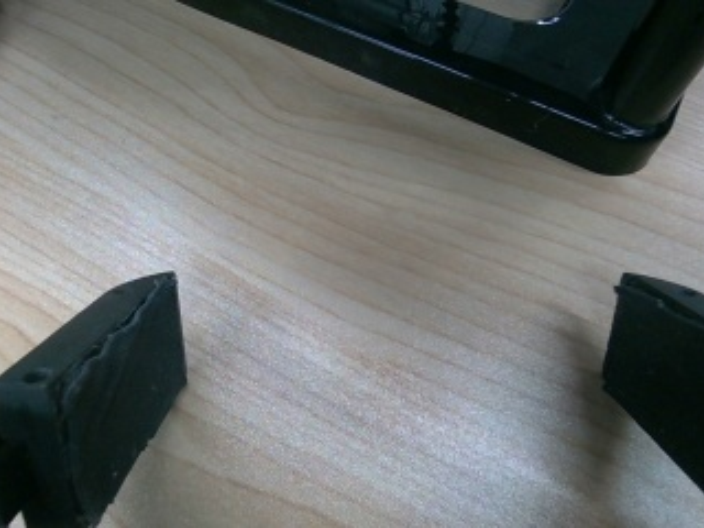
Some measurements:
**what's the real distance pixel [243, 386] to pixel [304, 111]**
7.6 centimetres

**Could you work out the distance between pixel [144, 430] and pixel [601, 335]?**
9.1 centimetres

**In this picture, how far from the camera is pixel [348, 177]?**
12.2 centimetres

